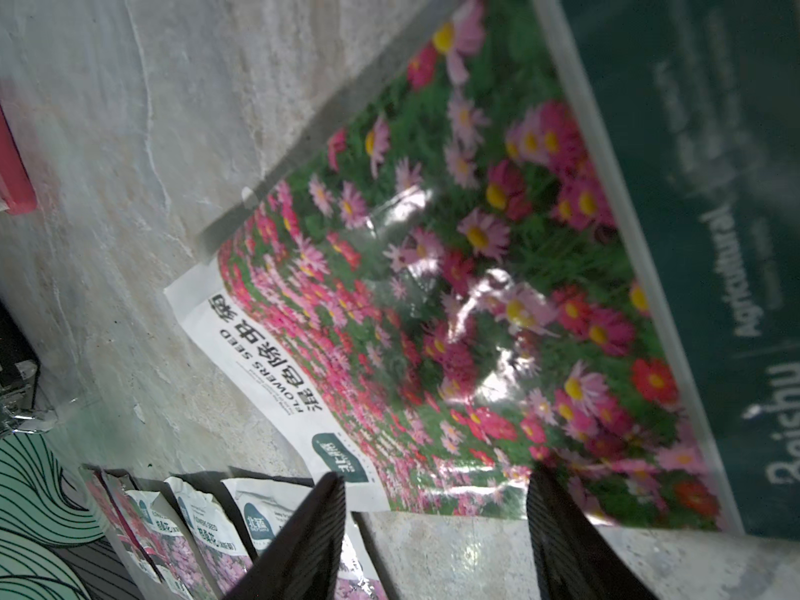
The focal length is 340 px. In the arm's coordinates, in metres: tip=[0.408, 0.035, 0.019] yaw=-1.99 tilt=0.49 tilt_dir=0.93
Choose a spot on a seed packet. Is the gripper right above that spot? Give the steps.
Seed packet: pixel (228, 561)
Spot straight below the gripper: (453, 450)
Offset right in the image ≈ -0.167 m
Offset up in the image ≈ -0.168 m
Image right, in the arm's axes = (cos(yaw), sin(yaw)) = (cos(-1.99), sin(-1.99)) = (-0.407, -0.913)
Image up, in the arm's axes = (-sin(yaw), cos(yaw)) = (0.913, -0.407)
Move = offset right × image right + offset up × image up = -0.167 × (-0.407, -0.913) + (-0.168) × (0.913, -0.407) = (-0.085, 0.221) m
Target = tip + move = (0.408, 0.035) + (-0.085, 0.221) = (0.323, 0.256) m
Length of the move = √((-0.085)² + 0.221²) = 0.237 m
Lined up (within 0.02 m)? 0.237 ≥ 0.02, so no
